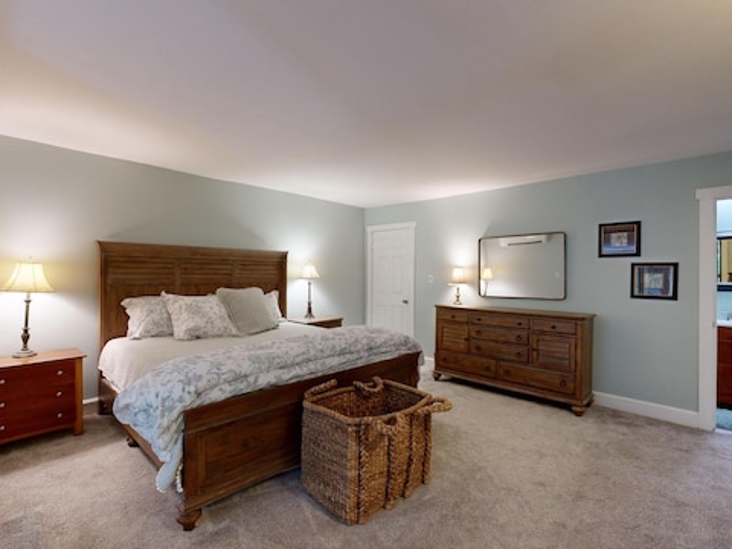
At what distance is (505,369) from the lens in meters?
4.01

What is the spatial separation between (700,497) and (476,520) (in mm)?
1399

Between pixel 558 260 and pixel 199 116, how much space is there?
3.66m

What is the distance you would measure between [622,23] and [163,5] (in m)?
1.87

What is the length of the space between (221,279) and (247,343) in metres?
1.70

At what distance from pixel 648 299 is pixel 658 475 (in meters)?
1.69

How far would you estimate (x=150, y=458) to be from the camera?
91.1 inches

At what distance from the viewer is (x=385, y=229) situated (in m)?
5.74

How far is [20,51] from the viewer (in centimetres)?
182

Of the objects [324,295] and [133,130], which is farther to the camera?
[324,295]

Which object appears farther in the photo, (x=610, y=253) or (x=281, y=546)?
(x=610, y=253)

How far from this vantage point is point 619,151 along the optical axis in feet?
10.6

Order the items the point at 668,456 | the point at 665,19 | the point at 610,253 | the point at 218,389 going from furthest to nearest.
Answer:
the point at 610,253, the point at 668,456, the point at 218,389, the point at 665,19

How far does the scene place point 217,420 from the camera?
202 cm

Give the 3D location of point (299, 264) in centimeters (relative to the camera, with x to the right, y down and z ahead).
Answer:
(-89, -13, 512)

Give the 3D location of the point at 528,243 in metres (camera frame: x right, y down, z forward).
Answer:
(1.82, -0.35, 4.32)

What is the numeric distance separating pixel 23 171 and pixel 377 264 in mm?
4121

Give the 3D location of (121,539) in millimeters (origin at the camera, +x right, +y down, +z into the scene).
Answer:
(-1185, 1280, 1835)

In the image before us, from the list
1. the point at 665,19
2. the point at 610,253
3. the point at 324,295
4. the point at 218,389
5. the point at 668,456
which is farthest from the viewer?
the point at 324,295

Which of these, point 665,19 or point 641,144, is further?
point 641,144

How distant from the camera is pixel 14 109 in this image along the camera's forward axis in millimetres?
2469

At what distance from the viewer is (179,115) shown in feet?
8.31

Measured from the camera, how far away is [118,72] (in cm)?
200
